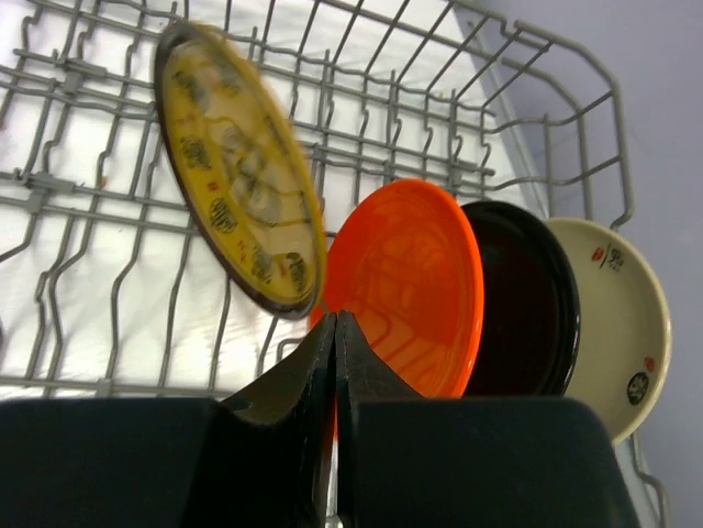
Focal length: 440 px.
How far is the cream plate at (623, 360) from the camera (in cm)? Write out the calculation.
True size ≈ 11.4 cm
Edges: (603, 227), (626, 435)
Size in pixels = √((626 - 603)² + (435 - 227)²) = 209 px
Distance = focal length × true size / size in pixels = 440 × 11.4 / 209 = 24.0 cm
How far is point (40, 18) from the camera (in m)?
0.28
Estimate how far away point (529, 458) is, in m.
0.03
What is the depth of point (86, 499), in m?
0.03
